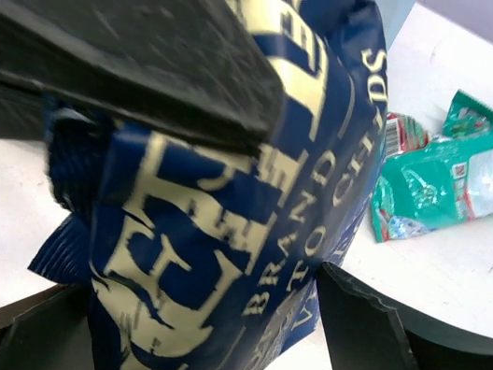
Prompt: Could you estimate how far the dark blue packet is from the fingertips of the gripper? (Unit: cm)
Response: 8.0 cm

